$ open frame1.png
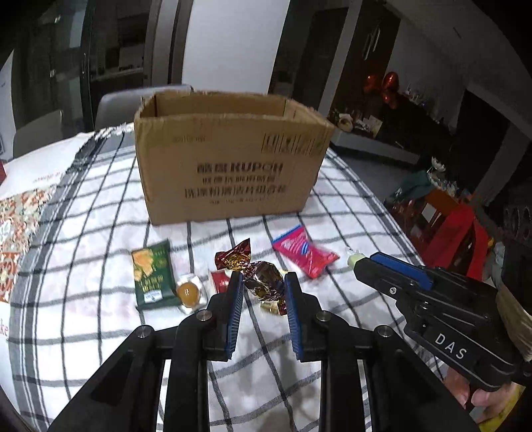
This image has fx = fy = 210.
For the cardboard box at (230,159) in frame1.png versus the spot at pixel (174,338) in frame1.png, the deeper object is the cardboard box at (230,159) in frame1.png.
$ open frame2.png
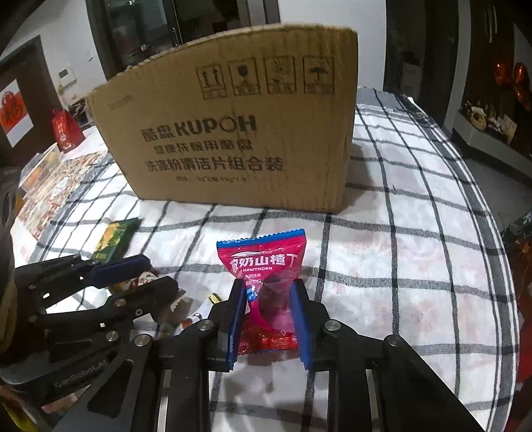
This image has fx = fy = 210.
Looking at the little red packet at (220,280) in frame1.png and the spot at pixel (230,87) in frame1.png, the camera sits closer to the little red packet at (220,280) in frame1.png.
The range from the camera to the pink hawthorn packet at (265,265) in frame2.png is 4.8 in.
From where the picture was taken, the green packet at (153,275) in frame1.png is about 7.8 in away.
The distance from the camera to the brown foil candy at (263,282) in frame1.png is 4.5 in.
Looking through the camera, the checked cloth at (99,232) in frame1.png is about 9.0 in away.
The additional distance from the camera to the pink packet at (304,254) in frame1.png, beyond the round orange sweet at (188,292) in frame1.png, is 2.1 in.
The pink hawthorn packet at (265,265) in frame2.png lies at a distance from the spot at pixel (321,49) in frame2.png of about 5.0 in.
